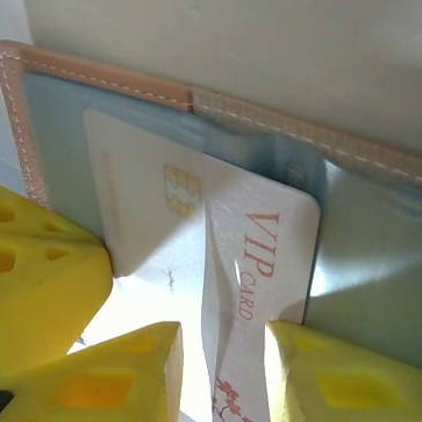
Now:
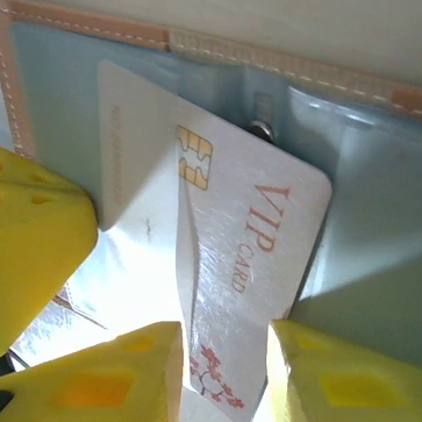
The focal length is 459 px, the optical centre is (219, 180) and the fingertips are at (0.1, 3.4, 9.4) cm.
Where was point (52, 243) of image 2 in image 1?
[70, 299]
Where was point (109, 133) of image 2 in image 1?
[130, 186]
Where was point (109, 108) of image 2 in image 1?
[130, 163]
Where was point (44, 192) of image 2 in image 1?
[59, 244]
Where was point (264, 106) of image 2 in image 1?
[296, 174]
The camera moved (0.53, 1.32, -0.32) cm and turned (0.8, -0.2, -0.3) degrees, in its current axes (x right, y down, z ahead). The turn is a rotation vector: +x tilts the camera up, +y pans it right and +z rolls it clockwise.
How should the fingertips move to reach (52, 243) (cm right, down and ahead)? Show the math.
Match in image 1: (70, 299)
Lens distortion: small
With the camera's turn undone = (70, 299) rotated by (-0.8, 0.2, 0.3) degrees = (71, 305)
Shift in y = 305 - 243 = 62 px
Pixels from centre = 305 - 180 = 125 px
Depth = (focal length · move down - pixels from centre · move ahead) / shift = (459 · 1.32 - 125 · (-0.32)) / 62 = (605.88 - (-40)) / 62 = 645.88 / 62 = 10.4 cm
Right of the camera = (x - centre x) · depth / focal length = (52 - 219) · 10.4 / 459 = -3.8 cm
Down from the camera = (y - centre y) · depth / focal length = (243 - 180) · 10.4 / 459 = 1.4 cm
Offset = (right, down, depth) - fingertips = (-3.8, 1.4, 10.4) - (0.1, 3.4, 9.4) = (-3.9, -2.0, 1.0) cm
Between the fingers? no
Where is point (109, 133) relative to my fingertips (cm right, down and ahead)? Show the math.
Match in image 1: (130, 186)
Lens distortion: small
With the camera's turn undone = (130, 186) rotated by (-0.8, 0.2, 0.3) degrees = (132, 192)
Shift in y = 192 - 133 = 59 px
Pixels from centre = 192 - 180 = 12 px
Depth = (focal length · move down - pixels from centre · move ahead) / shift = (459 · 1.32 - 12 · (-0.32)) / 59 = (605.88 - (-3.84)) / 59 = 609.72 / 59 = 10.3 cm
Right of the camera = (x - centre x) · depth / focal length = (109 - 219) · 10.3 / 459 = -2.5 cm
Down from the camera = (y - centre y) · depth / focal length = (133 - 180) · 10.3 / 459 = -1.1 cm
Offset = (right, down, depth) - fingertips = (-2.5, -1.1, 10.3) - (0.1, 3.4, 9.4) = (-2.6, -4.5, 0.9) cm
Between the fingers? no
